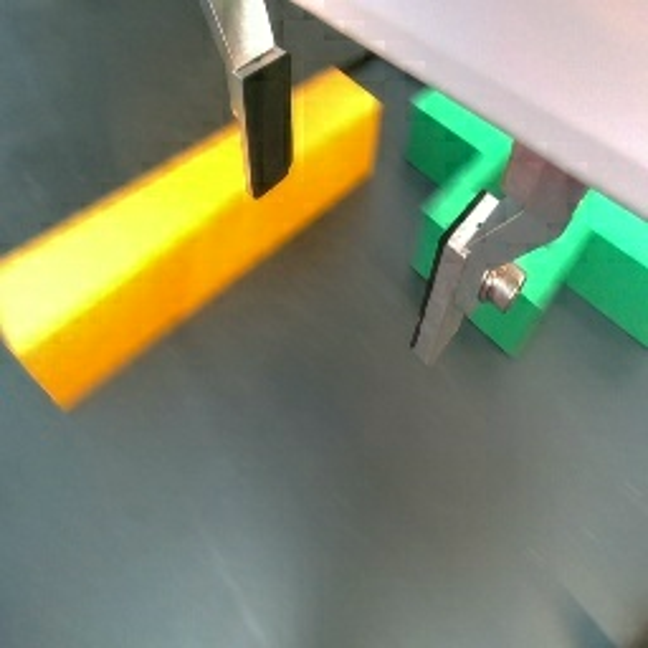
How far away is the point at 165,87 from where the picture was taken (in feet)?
0.773

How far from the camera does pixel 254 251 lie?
21.3 centimetres

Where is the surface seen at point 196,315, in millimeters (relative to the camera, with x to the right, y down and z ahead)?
(-60, -4, 199)

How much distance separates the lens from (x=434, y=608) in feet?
0.464

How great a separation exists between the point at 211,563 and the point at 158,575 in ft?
0.063

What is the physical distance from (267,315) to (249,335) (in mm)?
12

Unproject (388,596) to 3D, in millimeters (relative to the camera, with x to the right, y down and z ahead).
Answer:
(26, 73, 143)

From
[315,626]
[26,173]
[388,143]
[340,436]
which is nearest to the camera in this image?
[315,626]

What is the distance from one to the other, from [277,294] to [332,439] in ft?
0.218

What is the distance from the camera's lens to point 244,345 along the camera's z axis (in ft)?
0.629

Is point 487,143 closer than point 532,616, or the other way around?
point 532,616

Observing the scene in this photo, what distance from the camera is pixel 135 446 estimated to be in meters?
0.167

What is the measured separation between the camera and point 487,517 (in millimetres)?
156

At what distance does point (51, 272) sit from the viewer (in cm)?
16.3

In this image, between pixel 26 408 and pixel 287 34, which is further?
pixel 287 34

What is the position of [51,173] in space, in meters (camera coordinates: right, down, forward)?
(-0.141, -0.062, 0.210)

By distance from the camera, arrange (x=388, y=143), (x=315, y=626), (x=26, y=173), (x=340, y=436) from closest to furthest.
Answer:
(x=315, y=626) → (x=340, y=436) → (x=26, y=173) → (x=388, y=143)

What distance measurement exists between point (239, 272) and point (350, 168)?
0.082 meters

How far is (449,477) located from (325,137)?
5.46 inches

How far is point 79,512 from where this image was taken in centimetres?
15.4

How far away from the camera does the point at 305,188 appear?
0.216 metres

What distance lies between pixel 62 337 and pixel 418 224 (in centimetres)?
18.5

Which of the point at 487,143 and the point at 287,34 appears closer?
the point at 487,143
